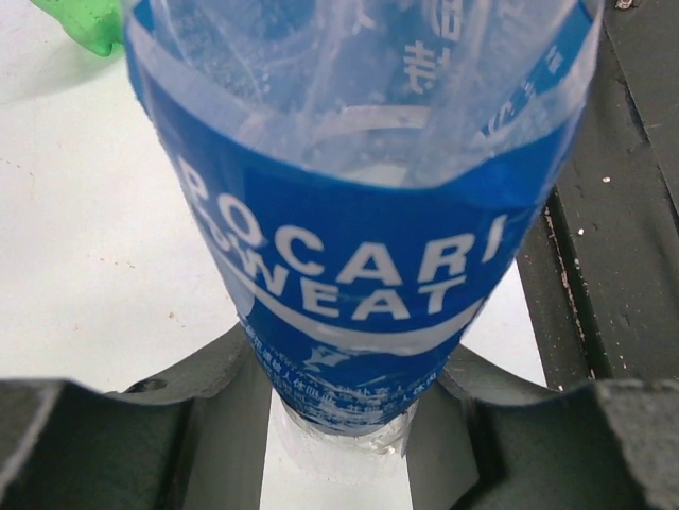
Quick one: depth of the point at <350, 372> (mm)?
71 millimetres
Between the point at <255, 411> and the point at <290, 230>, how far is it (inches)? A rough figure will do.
3 inches
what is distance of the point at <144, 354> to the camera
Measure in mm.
308 millimetres
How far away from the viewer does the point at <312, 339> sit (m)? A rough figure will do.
0.06 metres
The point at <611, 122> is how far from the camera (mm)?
266 millimetres
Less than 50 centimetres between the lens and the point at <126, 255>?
Yes
